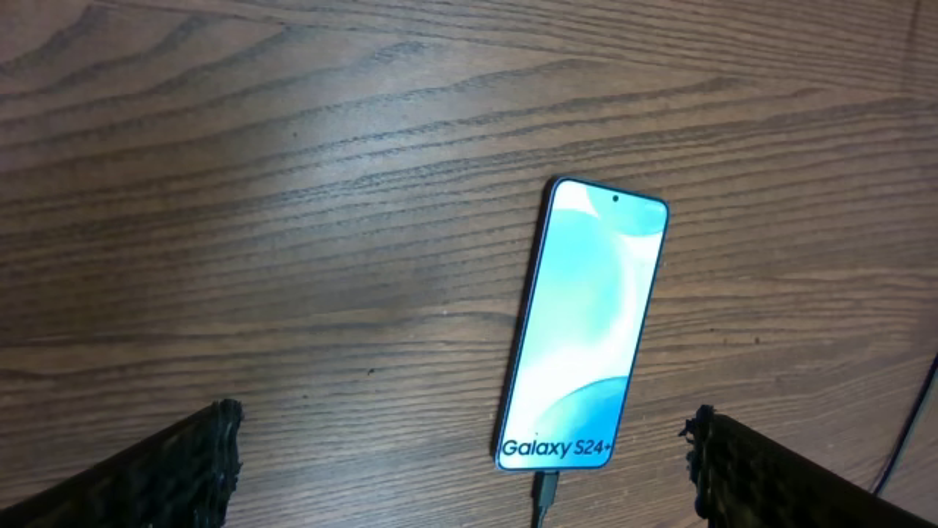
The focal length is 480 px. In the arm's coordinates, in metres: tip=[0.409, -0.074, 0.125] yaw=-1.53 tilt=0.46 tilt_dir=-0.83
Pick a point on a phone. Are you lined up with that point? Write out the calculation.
Phone: pixel (604, 222)
Going straight down, the gripper lands at: (364, 294)
Error right in the image ≈ 0.121 m
Error up in the image ≈ 0.031 m
Image right, in the arm's axes = (cos(yaw), sin(yaw)) = (cos(-1.53), sin(-1.53)) = (0.041, -0.999)
Image up, in the arm's axes = (-sin(yaw), cos(yaw)) = (0.999, 0.041)
Move = error right * image right + error up * image up = 0.121 * (0.041, -0.999) + 0.031 * (0.999, 0.041) = (0.036, -0.120) m
Goal = tip + move = (0.409, -0.074) + (0.036, -0.120) = (0.445, -0.194) m
Distance to move = sqrt(0.036^2 + (-0.120)^2) = 0.125 m
Lined up (within 0.02 m)? 0.125 >= 0.02, so no
